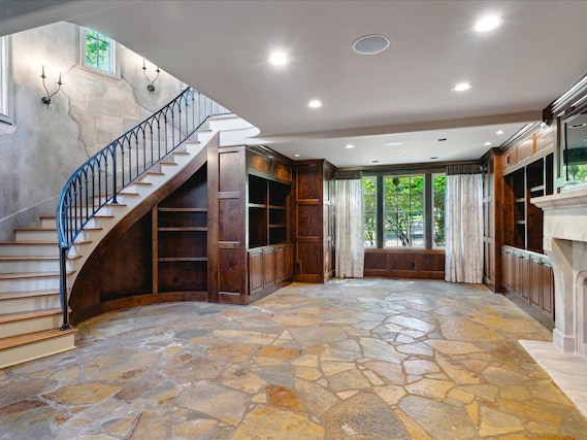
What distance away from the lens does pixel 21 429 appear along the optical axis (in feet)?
6.75

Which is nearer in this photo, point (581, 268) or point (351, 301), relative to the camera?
point (581, 268)

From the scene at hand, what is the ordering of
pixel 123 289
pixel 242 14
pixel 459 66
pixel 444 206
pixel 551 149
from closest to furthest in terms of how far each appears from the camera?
pixel 242 14, pixel 459 66, pixel 551 149, pixel 123 289, pixel 444 206

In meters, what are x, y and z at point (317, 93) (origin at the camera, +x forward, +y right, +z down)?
(3.32, 0.25, -1.31)

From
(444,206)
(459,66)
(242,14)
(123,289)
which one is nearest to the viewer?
(242,14)

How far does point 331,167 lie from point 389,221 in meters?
1.83

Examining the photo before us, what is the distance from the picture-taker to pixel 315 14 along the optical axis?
2023 mm

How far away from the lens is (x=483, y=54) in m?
2.50

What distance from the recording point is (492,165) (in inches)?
221

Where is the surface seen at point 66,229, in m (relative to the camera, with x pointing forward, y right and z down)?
(3.78, -2.63, 0.11)

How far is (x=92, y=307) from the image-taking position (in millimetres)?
4454

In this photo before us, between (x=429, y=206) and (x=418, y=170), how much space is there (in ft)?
2.76

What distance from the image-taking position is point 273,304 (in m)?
5.04

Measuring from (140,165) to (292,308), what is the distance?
381 centimetres

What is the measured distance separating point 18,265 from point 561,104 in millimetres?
6379

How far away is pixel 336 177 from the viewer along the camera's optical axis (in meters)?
7.40

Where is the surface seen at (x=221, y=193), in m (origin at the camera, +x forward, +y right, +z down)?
(5.13, -1.14, -0.43)

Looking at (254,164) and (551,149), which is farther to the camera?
(254,164)

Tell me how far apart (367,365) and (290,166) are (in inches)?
182

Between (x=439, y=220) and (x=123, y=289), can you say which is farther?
(x=439, y=220)

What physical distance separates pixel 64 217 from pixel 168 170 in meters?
1.56

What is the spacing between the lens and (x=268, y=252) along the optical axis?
579 cm

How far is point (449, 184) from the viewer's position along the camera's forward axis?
21.7 feet
